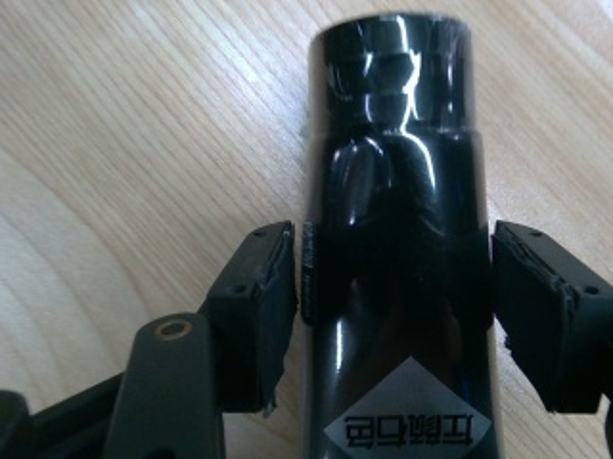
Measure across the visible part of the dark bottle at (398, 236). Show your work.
True span ≈ 3.8 cm
Endpoints: (305, 236), (487, 236)
Span in the image = 487 − 305 = 182 px
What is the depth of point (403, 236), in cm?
7.9
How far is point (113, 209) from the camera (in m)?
0.109
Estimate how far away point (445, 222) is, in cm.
8.0
